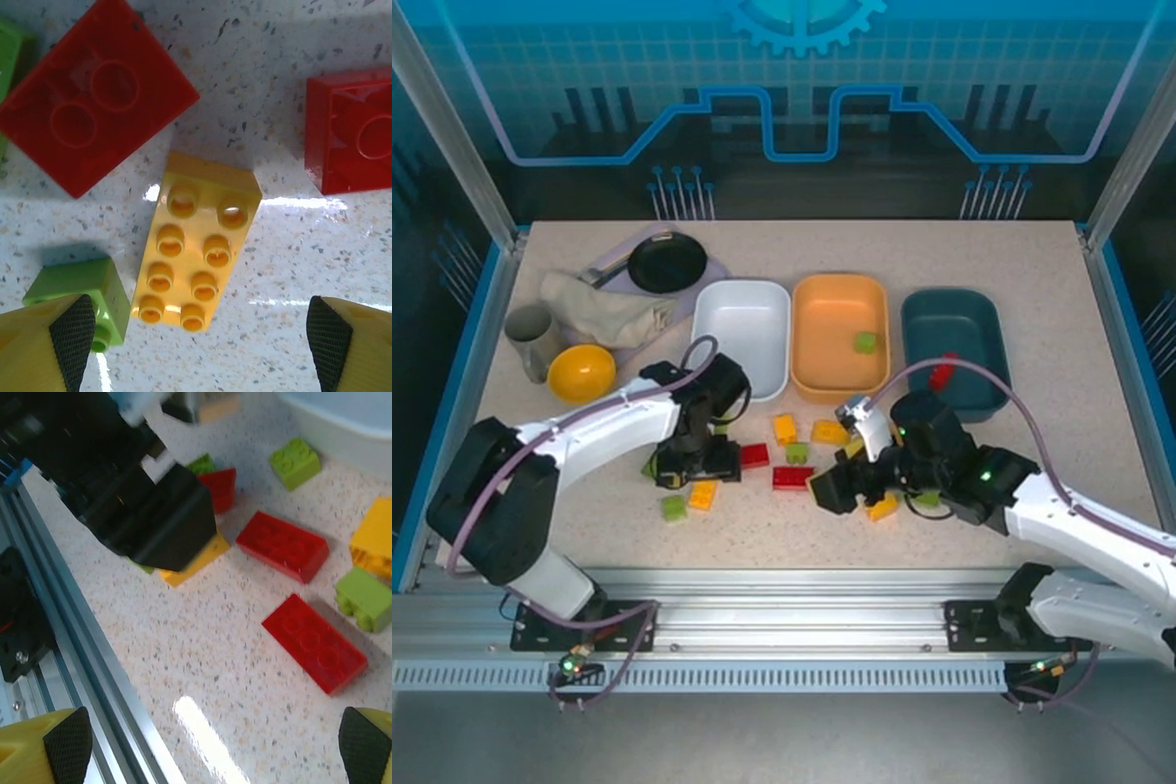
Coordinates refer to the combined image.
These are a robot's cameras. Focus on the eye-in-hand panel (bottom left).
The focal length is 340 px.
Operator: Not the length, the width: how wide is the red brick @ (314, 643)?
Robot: 3.1 cm.
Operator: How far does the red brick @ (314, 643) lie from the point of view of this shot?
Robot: 20.9 cm.
